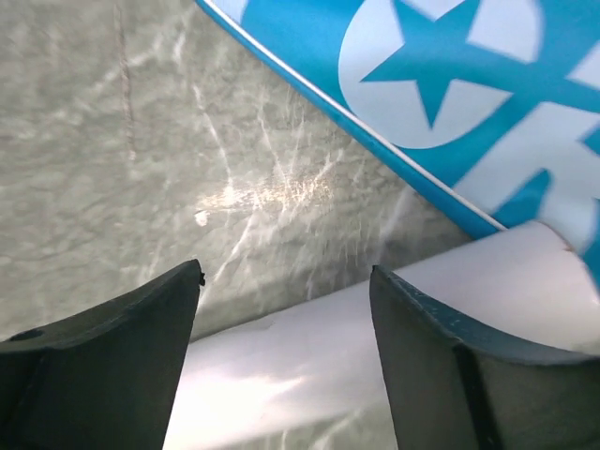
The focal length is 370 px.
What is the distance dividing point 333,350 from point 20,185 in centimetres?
26.2

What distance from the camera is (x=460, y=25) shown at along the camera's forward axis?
19.3 cm

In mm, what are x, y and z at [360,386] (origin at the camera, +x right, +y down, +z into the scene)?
(32, 82, 188)

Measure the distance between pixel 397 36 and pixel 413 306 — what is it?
0.536ft

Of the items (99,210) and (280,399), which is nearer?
(280,399)

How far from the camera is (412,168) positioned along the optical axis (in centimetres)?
22.2

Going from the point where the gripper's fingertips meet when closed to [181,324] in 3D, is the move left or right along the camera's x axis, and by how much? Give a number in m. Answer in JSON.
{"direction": "left", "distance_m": 0.035}

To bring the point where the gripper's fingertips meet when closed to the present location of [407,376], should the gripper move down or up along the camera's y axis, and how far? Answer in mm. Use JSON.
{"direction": "down", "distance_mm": 23}

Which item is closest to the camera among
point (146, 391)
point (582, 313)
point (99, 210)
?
point (146, 391)

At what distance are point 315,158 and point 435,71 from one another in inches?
3.42

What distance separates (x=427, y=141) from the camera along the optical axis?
212 mm

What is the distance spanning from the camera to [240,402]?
19.7cm

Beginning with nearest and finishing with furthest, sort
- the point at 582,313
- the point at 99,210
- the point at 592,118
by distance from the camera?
1. the point at 582,313
2. the point at 592,118
3. the point at 99,210

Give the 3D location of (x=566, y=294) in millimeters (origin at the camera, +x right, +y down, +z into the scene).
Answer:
(120, 30, 163)

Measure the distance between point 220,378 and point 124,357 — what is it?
0.125m

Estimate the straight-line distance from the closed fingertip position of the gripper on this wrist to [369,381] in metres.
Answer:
0.084

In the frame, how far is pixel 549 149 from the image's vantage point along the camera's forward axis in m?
0.194

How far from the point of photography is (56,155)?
0.879 feet

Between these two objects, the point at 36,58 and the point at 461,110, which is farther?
the point at 36,58

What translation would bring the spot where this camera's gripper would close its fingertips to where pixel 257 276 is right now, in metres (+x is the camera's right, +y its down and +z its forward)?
(-0.023, 0.016, 0.104)

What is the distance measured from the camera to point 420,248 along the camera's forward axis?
0.237m

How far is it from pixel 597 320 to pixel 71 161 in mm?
329

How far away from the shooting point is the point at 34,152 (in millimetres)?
271

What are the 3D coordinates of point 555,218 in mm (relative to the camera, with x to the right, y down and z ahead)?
(145, -5, 206)

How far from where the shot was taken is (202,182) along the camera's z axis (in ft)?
0.834

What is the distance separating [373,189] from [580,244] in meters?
0.120
